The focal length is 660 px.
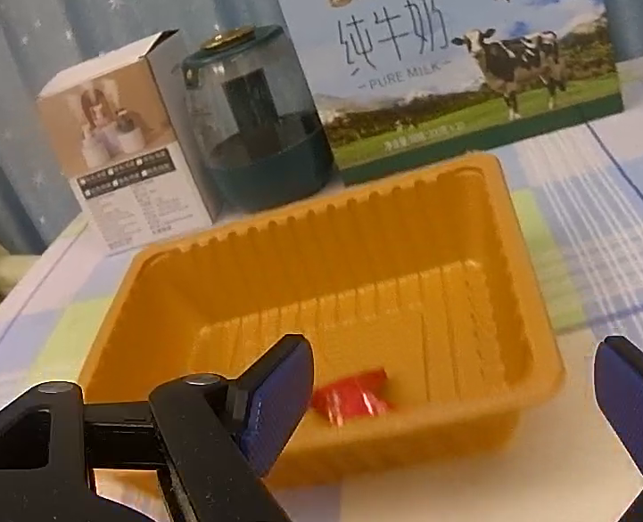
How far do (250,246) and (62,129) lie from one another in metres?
0.29

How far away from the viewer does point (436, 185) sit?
0.43 meters

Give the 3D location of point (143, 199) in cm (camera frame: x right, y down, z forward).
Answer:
(-18.2, -5.9, 66.0)

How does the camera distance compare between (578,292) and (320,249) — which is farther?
(320,249)

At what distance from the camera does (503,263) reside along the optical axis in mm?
350

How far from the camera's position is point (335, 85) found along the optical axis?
22.85 inches

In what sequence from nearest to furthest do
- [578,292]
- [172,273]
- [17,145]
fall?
[578,292] < [172,273] < [17,145]

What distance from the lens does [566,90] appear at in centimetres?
55.5

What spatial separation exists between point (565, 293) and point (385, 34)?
0.937 ft

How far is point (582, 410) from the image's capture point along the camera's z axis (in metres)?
0.32

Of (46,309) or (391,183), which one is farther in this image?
(46,309)

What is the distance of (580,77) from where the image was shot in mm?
547

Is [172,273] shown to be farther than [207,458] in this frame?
Yes

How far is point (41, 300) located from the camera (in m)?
0.67

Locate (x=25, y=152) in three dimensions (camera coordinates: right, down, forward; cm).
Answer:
(-62.4, -20.5, 128.3)

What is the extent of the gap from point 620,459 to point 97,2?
3.290ft

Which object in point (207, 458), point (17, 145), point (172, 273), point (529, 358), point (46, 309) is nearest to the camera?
point (207, 458)

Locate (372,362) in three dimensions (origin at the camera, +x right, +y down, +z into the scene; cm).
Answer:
(3.0, 6.2, 40.5)

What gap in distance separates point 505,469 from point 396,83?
1.222 ft

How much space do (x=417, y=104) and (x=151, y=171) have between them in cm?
26.9

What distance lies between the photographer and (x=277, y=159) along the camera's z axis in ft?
2.00

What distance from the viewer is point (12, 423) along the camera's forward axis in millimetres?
86

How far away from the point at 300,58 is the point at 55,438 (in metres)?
0.53
